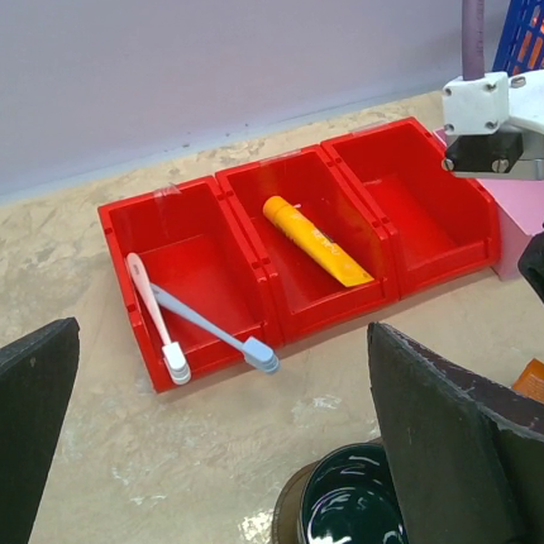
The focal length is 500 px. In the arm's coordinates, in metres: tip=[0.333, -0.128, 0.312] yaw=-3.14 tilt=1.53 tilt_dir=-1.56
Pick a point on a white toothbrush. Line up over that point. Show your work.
White toothbrush: pixel (177, 364)
Where the gripper would land: (247, 527)
Gap right in the image ≈ -0.053 m
Gap up in the image ≈ 0.102 m
Image right, in the arm's axes = (cos(yaw), sin(yaw)) = (cos(-3.14), sin(-3.14)) = (-1.000, -0.002)
Image up, in the arm's axes = (-sin(yaw), cos(yaw)) = (0.002, -1.000)
Move = gap right · image right + gap up · image up = -0.053 · (-1.000, -0.002) + 0.102 · (0.002, -1.000) = (0.053, -0.102) m
Target = tip + move = (0.333, -0.128) + (0.053, -0.102) = (0.386, -0.230) m
Length of the move = √(0.053² + (-0.102)²) = 0.115 m
Lined up before the move (within 0.02 m)? 0.115 ≥ 0.02, so no
